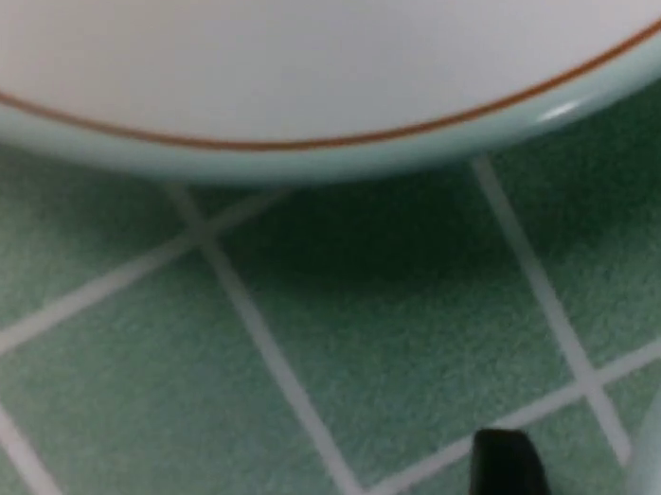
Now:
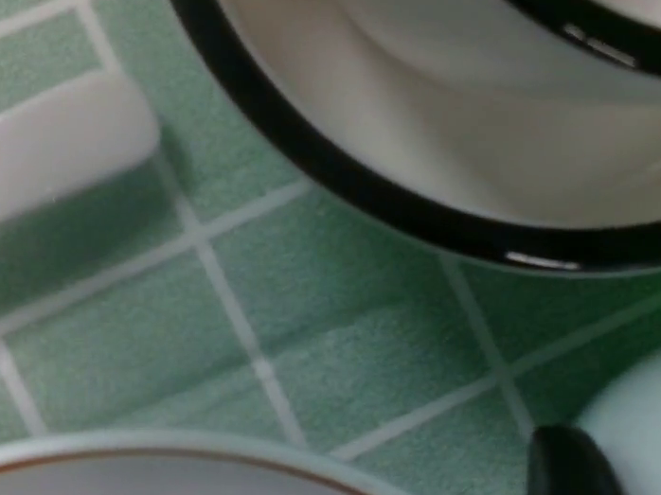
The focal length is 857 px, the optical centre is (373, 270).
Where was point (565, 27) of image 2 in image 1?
moved
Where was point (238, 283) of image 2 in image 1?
out of view
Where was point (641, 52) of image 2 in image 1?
moved
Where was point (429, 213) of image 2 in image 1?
moved
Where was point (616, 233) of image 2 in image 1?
moved
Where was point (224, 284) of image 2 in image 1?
out of view
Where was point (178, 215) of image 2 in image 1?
out of view
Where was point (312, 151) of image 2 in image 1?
moved
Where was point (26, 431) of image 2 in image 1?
out of view
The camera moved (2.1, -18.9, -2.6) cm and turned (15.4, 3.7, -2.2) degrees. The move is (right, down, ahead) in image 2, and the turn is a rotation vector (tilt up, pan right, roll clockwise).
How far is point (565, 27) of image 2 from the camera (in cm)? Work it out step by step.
In image 1: it moved, so can't triangulate
Depth by eye ≈ 7.8 cm
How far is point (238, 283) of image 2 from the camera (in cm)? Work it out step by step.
In image 1: out of view, so can't triangulate
Depth by eye ≈ 15.5 cm
